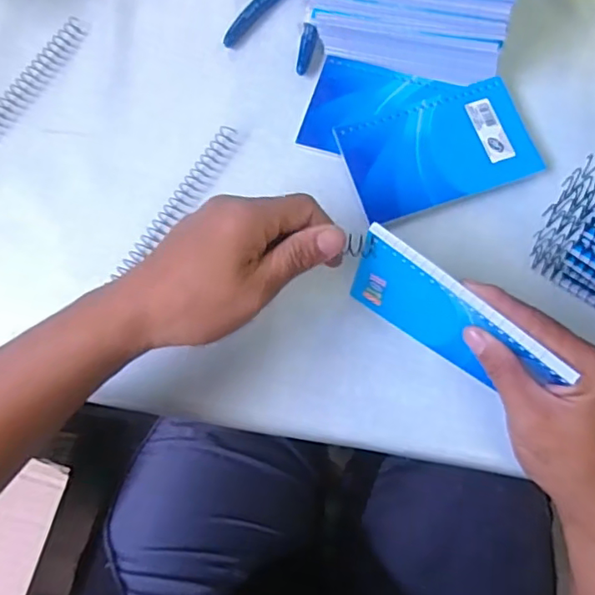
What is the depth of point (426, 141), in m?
0.398
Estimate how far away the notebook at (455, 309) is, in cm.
32.6
